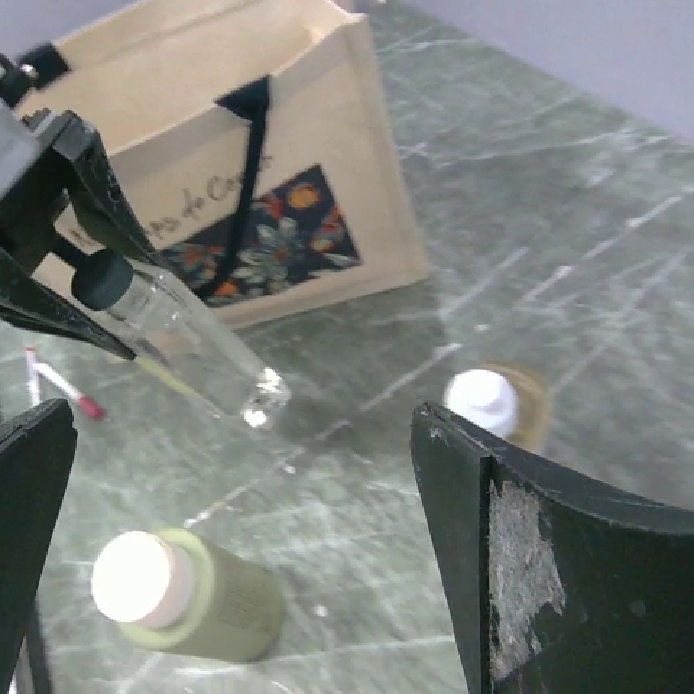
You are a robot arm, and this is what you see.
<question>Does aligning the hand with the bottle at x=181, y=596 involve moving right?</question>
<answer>No</answer>
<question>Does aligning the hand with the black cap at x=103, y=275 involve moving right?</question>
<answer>No</answer>
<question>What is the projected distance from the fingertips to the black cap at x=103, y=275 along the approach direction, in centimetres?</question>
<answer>14.5 cm</answer>
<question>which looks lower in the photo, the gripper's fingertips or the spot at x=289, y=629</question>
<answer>The spot at x=289, y=629</answer>
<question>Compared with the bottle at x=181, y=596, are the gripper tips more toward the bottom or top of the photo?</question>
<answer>Top</answer>
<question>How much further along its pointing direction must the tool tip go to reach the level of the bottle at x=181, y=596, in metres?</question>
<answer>0.008 m</answer>
